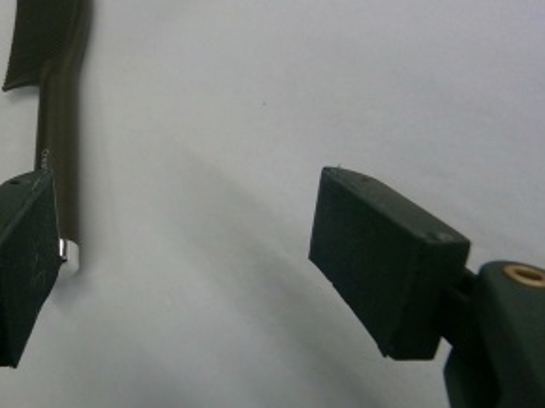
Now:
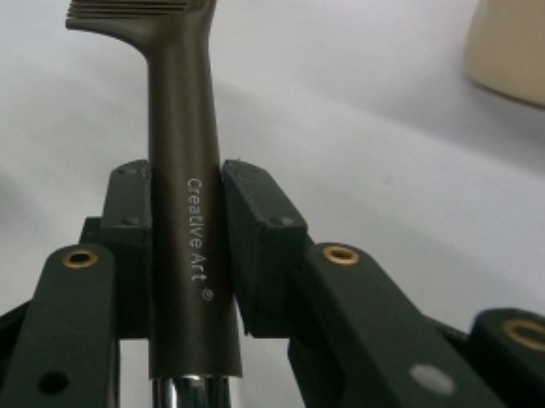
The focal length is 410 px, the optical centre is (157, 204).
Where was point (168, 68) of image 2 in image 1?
moved
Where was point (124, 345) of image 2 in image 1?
out of view
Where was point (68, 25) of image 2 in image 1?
moved
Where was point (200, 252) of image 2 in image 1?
moved
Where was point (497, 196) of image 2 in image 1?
out of view
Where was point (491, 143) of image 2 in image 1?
out of view
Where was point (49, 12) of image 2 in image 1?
out of view
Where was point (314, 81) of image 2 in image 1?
out of view
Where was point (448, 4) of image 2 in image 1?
out of view
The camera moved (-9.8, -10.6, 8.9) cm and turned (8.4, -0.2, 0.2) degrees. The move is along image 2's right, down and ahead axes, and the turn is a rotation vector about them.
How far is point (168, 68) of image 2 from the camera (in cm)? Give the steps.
Match in image 1: it moved, so can't triangulate
Depth by eye ≈ 10.2 cm
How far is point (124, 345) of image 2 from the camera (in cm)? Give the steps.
Match in image 1: out of view, so can't triangulate
Depth by eye ≈ 16.9 cm
